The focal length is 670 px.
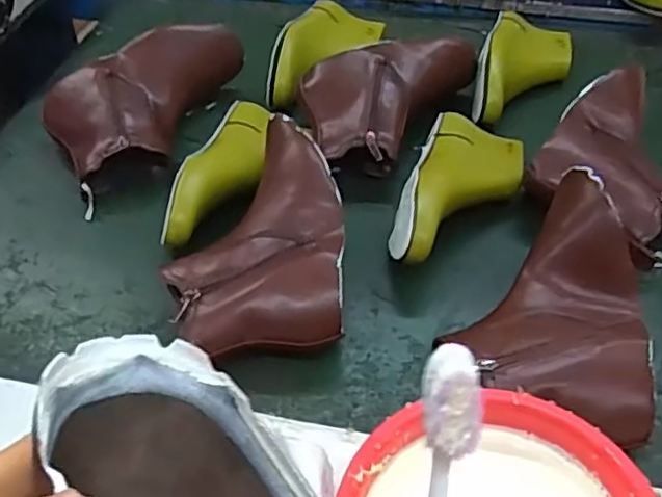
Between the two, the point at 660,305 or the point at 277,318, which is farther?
the point at 660,305

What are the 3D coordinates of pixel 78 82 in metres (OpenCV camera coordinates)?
(-0.296, -0.194, 0.786)

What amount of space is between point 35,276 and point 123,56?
299 millimetres

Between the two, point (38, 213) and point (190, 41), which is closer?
point (38, 213)

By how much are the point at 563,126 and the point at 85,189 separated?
20.26 inches

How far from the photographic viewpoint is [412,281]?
2.182 ft

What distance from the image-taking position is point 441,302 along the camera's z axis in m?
0.646

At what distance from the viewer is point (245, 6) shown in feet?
3.526

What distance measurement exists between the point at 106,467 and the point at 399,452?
0.745ft

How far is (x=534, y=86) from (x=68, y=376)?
76.8cm

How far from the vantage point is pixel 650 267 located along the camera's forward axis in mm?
639

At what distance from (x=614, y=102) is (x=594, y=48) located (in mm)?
284

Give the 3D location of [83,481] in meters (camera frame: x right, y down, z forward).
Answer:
(-0.090, 0.085, 0.244)

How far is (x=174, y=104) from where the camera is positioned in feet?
2.711

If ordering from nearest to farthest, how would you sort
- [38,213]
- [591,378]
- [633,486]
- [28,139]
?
[633,486], [591,378], [38,213], [28,139]

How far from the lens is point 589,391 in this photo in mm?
513

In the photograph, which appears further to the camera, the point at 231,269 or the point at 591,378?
the point at 231,269

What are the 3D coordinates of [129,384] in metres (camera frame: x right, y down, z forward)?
(-0.077, 0.052, 0.257)

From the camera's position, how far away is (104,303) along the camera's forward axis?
0.642m

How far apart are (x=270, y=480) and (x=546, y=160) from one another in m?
0.526

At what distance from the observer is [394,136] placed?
0.744 metres

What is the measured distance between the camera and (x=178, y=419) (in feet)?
0.833

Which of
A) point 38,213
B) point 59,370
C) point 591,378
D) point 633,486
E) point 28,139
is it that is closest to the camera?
point 59,370
